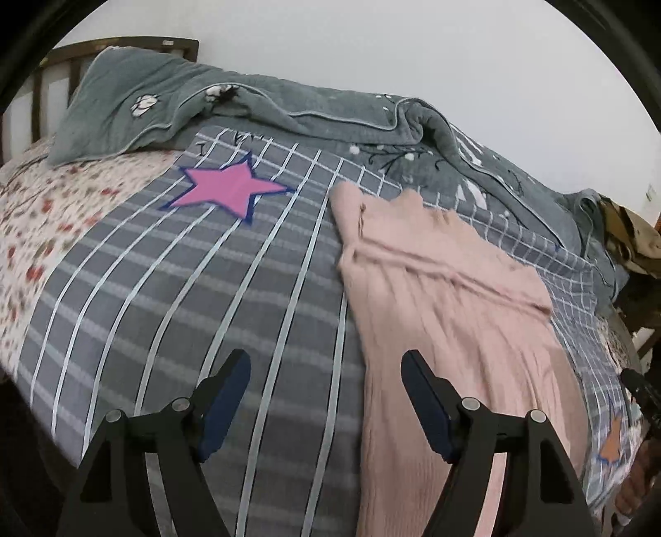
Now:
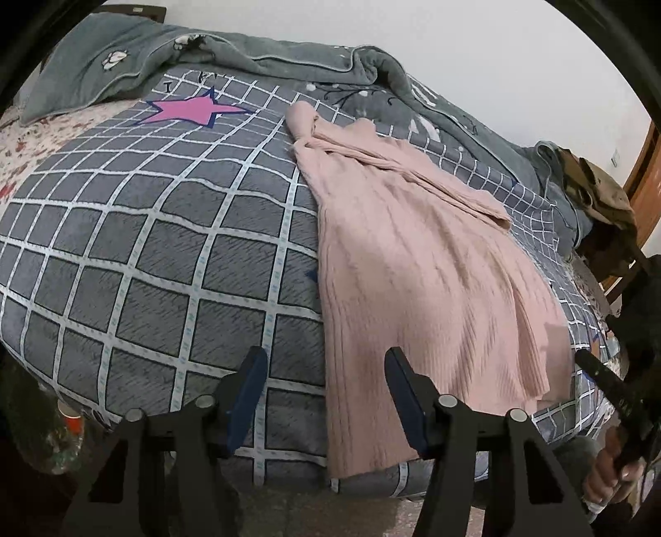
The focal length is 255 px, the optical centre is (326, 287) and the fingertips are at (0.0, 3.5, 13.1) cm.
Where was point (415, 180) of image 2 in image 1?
[462, 283]
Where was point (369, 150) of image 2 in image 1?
[418, 252]
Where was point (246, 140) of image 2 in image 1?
[289, 250]
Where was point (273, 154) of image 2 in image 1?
[320, 277]
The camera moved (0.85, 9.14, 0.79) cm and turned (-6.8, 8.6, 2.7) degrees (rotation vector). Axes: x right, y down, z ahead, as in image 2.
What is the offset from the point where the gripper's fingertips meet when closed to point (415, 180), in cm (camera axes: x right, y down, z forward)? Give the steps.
Same point in image 1: (462, 283)
Lens distortion: too large to triangulate
Depth by eye: about 29.0 cm
Right of the camera: about 11.3 cm
Down from the camera: about -13.6 cm
Offset = (right, down, depth) - fingertips = (11.3, -13.6, 29.0) - (0.0, 3.5, 13.1) = (11.3, -17.1, 15.9) cm
Is that point where the fingertips would close? no
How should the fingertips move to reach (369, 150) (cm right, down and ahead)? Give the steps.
Same point in image 1: (418, 252)
Lens distortion: too large to triangulate
Depth by eye: about 28.4 cm
Right of the camera: about 5.3 cm
Down from the camera: about -17.3 cm
Offset = (right, down, depth) - fingertips = (5.3, -17.3, 28.4) - (0.0, 3.5, 13.1) = (5.3, -20.8, 15.3) cm
Is that point where the fingertips would close? no
